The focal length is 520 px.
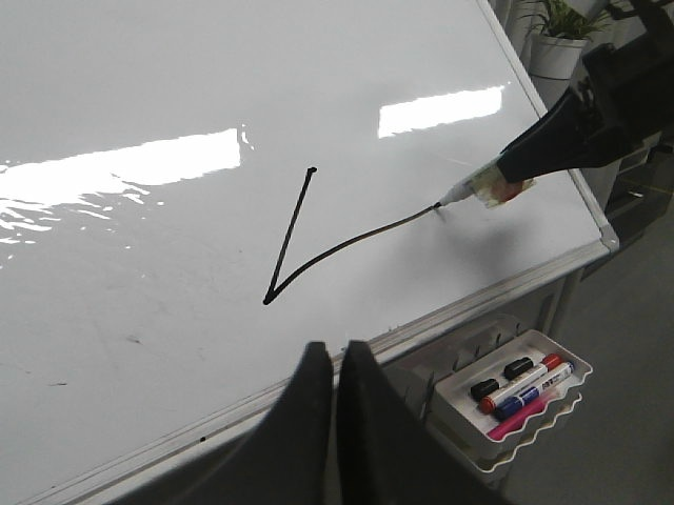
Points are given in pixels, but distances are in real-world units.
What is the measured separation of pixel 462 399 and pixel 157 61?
0.448 metres

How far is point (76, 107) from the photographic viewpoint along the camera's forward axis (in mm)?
324

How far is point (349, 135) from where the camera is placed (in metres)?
0.435

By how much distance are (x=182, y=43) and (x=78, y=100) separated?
0.092m

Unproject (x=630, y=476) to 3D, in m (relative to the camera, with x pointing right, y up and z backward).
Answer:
(0.788, -0.658, -1.410)

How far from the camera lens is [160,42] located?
0.372 m

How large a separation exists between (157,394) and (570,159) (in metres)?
0.322

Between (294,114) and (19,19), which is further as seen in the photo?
(294,114)

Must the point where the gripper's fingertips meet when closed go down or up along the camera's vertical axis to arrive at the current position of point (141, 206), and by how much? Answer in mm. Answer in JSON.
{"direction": "up", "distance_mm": 48}

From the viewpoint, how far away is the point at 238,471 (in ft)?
0.219

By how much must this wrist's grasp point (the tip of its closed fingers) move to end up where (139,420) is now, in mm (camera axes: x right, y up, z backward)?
(-105, -68, -164)

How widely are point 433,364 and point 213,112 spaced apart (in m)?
0.337

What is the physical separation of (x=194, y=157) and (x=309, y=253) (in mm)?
103

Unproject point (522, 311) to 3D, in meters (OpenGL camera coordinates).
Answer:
(0.226, -0.098, -0.636)

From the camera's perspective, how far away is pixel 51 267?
0.285m

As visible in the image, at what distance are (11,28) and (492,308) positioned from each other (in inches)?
15.82

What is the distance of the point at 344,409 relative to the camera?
91mm

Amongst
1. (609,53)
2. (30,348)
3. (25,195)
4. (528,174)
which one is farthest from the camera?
(528,174)

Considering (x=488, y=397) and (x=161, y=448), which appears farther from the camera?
(x=488, y=397)

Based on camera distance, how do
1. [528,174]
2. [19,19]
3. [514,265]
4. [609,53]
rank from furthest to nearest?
1. [514,265]
2. [528,174]
3. [609,53]
4. [19,19]

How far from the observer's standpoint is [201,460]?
28.7 centimetres

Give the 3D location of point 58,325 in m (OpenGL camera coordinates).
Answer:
(-0.147, -0.050, -0.277)

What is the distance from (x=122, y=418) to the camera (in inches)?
10.88

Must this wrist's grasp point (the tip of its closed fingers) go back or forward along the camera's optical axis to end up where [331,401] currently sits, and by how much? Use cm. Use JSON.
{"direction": "back", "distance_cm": 2.9}

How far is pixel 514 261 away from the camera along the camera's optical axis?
0.486 meters

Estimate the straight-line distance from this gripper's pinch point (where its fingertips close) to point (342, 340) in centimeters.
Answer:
24.8

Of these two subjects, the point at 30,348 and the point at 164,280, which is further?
the point at 164,280
